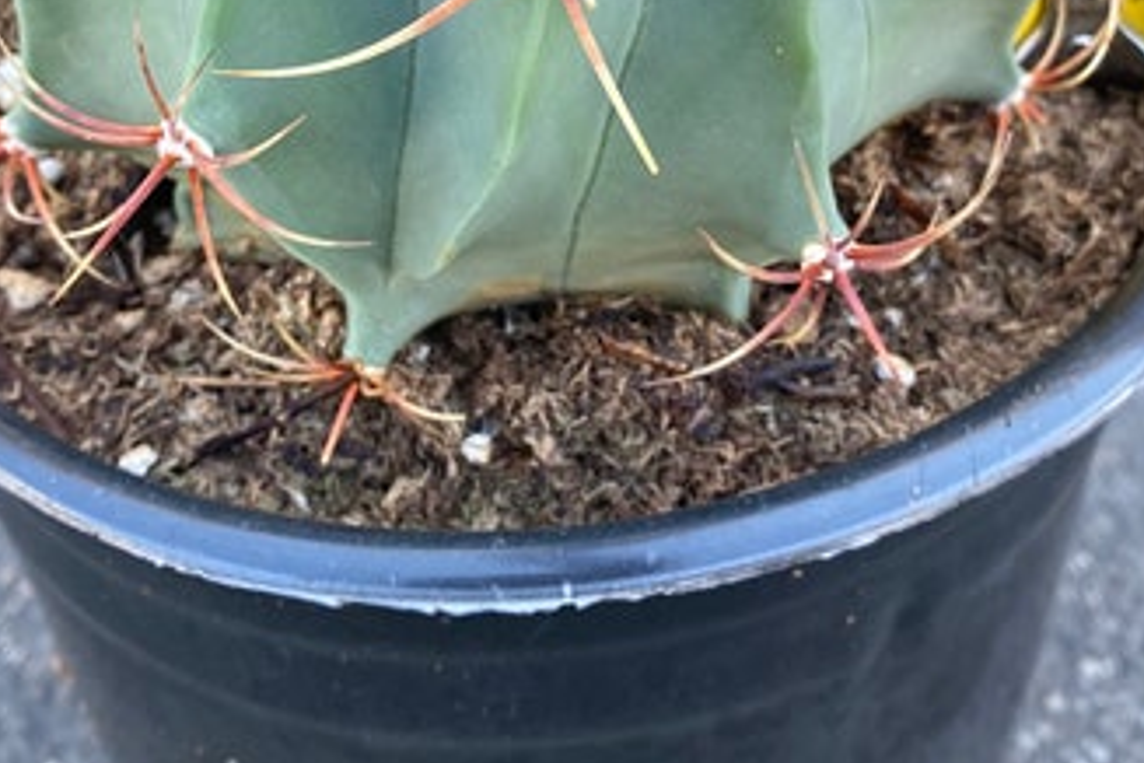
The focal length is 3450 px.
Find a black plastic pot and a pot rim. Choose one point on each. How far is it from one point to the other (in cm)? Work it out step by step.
Black plastic pot: at (568, 722), depth ≈ 38.2 cm
Pot rim: at (596, 547), depth ≈ 35.7 cm
Gap across the image ≈ 2.4 cm
Depth gap = 38.2 − 35.7 = 2.5 cm
Total distance = √(gap across the image² + depth gap²) = √(2.4² + 2.5²) = 3.5 cm
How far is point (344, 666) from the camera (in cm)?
37.8
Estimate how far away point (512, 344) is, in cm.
38.7
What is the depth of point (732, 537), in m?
0.358
